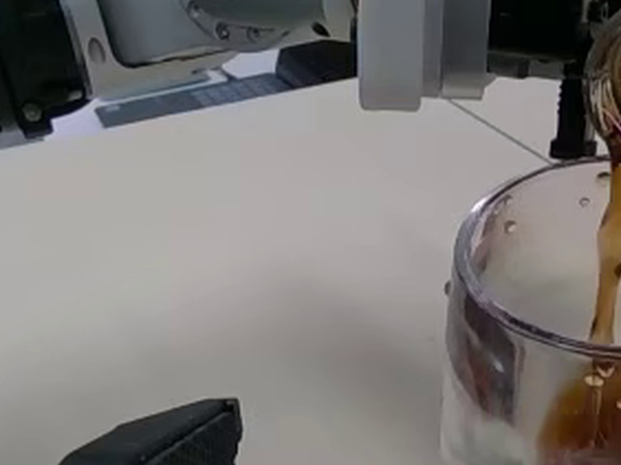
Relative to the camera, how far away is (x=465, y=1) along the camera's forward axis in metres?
0.214

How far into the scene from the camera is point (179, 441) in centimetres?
8.3

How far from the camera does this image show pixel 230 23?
27.5 cm

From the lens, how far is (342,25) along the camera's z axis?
0.247 metres

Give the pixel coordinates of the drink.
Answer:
(617, 267)
